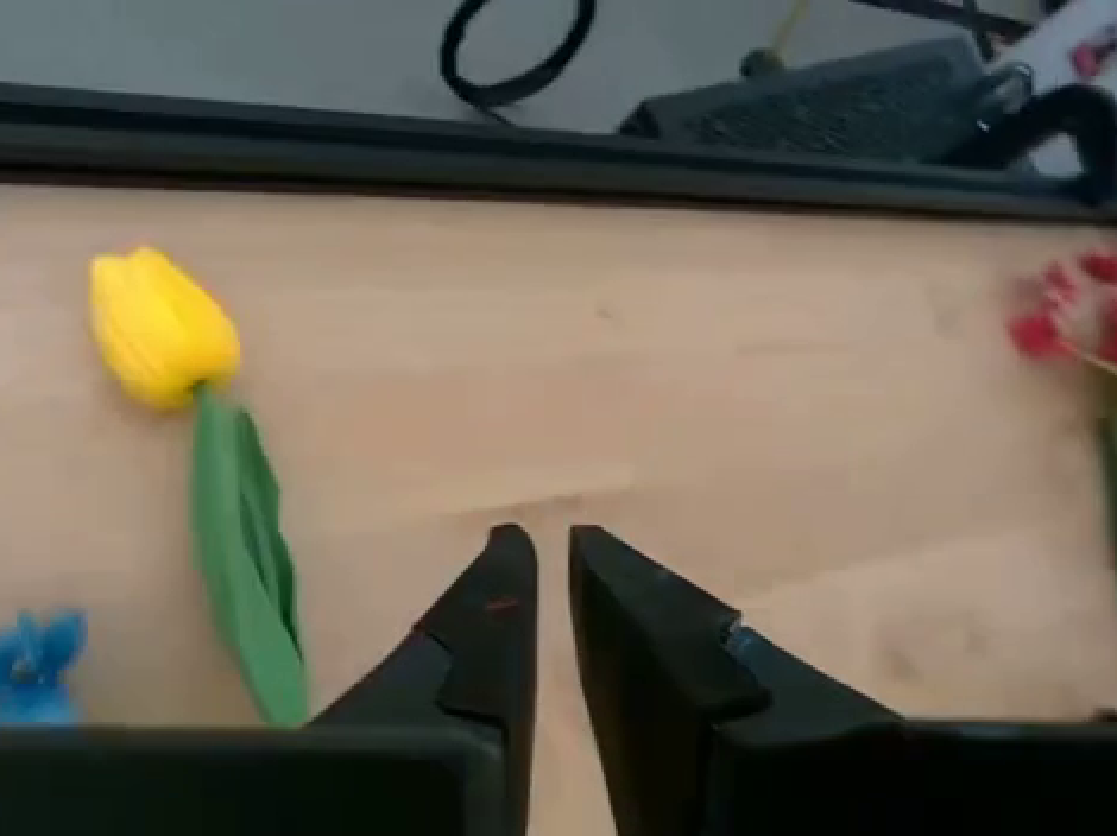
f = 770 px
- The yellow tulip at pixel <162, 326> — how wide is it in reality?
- Around 1.3 in, I'd say.
